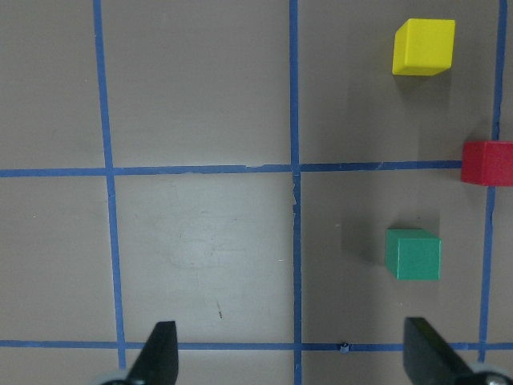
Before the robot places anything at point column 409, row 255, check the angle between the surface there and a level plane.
2 deg.

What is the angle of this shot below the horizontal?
82 deg.

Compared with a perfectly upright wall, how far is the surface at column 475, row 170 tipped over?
0 deg.

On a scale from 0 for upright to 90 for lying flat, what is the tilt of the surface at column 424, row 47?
89 deg.

